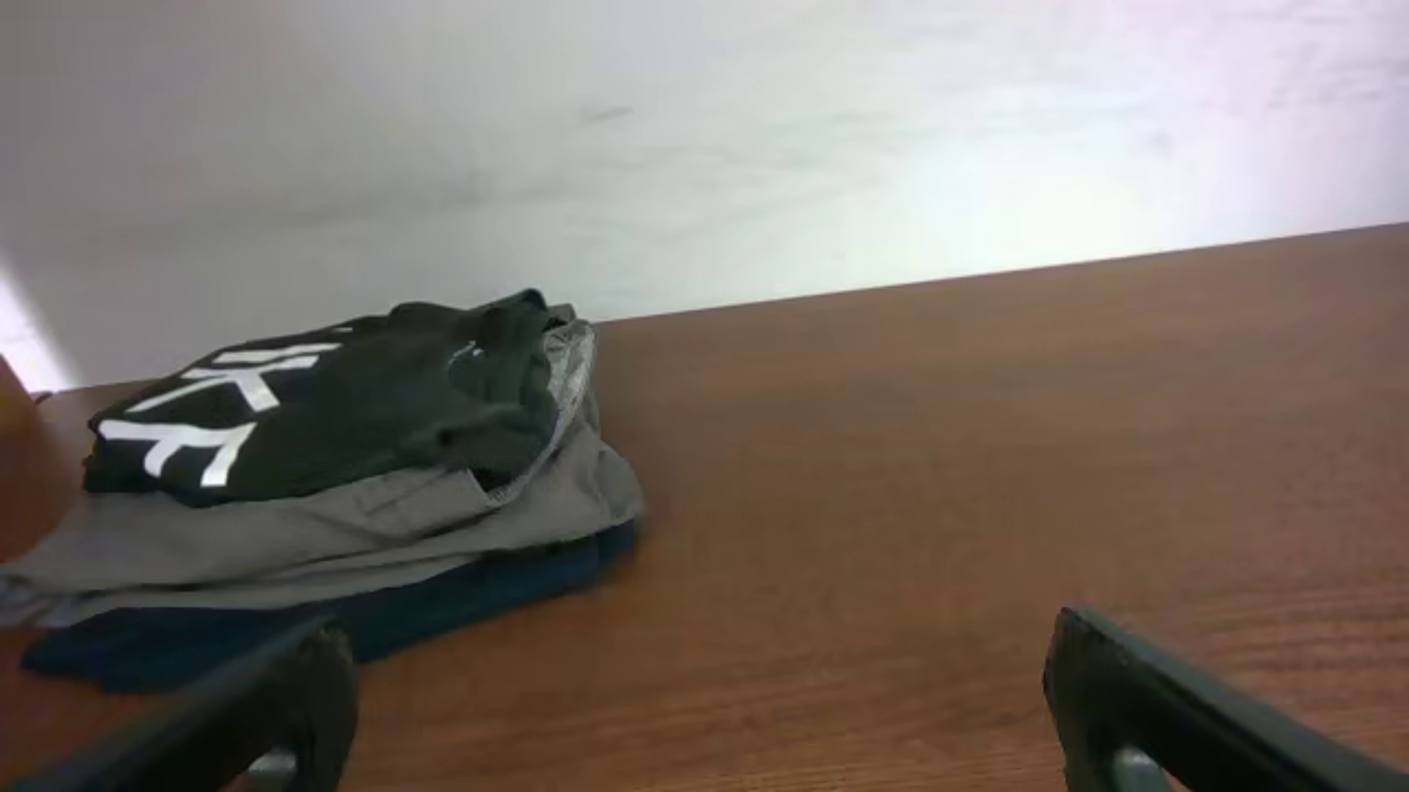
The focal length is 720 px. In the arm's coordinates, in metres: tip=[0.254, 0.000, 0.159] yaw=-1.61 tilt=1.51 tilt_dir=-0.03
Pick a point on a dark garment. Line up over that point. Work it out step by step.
Dark garment: pixel (335, 405)
Where the gripper would land: below the picture
Error right in the picture: about -0.204 m
Error up in the picture: about 0.256 m
Picture right, in the arm's axes = (cos(yaw), sin(yaw)) = (cos(-1.61), sin(-1.61)) = (-0.039, -0.999)
Picture up, in the arm's axes = (-sin(yaw), cos(yaw)) = (0.999, -0.039)
Move = error right * picture right + error up * picture up = -0.204 * (-0.039, -0.999) + 0.256 * (0.999, -0.039) = (0.264, 0.194) m
New position = tip + move = (0.254, 0.000) + (0.264, 0.194) = (0.518, 0.194) m
Distance to move = sqrt(0.264^2 + 0.194^2) = 0.328 m
Lined up to begin with (within 0.02 m)? 0.328 >= 0.02, so no
